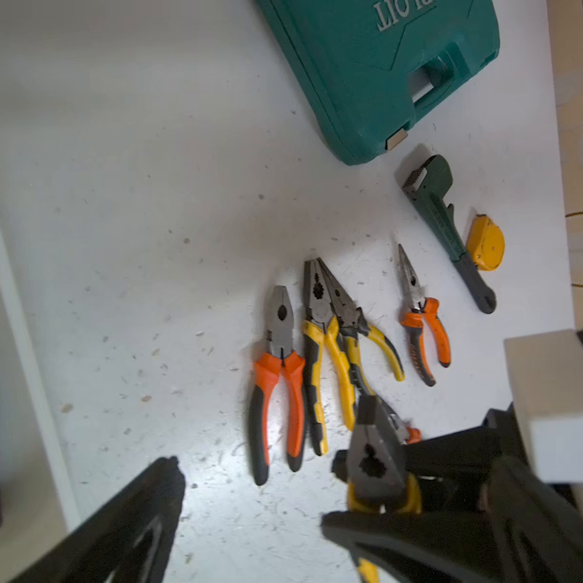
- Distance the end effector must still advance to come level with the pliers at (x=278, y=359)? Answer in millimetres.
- Roughly 160 millimetres.
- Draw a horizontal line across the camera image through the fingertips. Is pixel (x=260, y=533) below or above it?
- Below.
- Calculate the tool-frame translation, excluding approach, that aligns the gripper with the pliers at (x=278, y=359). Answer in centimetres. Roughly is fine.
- 5 centimetres to the left; 9 centimetres down.
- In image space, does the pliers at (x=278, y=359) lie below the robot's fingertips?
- No.
